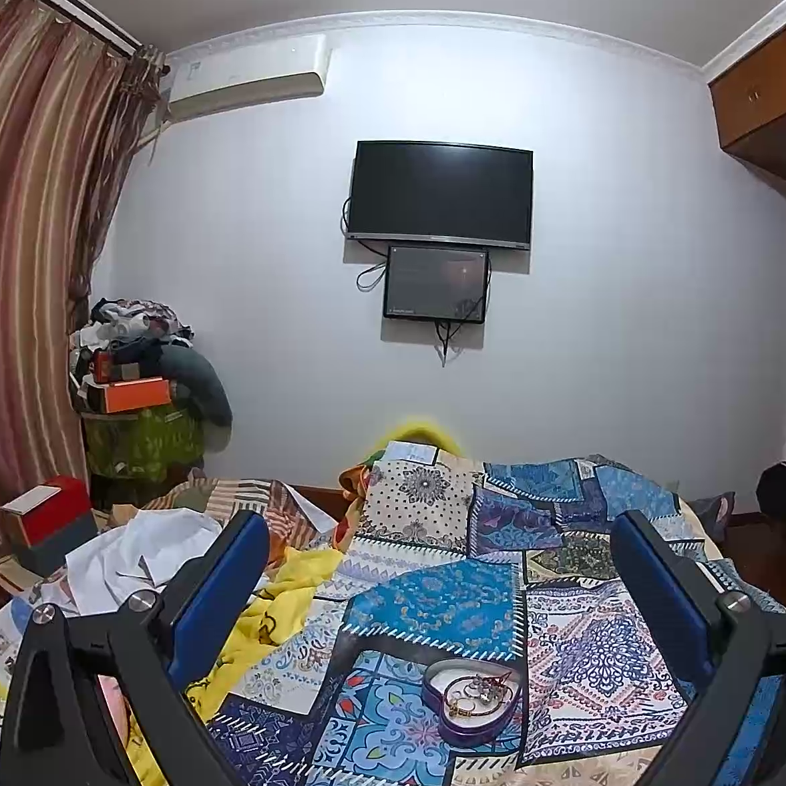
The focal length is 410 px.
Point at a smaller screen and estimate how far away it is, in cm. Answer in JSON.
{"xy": [435, 282], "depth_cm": 153.4}
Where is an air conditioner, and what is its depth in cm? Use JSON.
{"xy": [252, 77], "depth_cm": 128.6}
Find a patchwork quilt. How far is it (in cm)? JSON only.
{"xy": [439, 609], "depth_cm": 48.3}
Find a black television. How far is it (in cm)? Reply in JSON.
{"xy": [440, 194], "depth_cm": 147.8}
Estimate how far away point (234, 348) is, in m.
1.644
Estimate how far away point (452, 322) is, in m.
1.585
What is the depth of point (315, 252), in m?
1.581
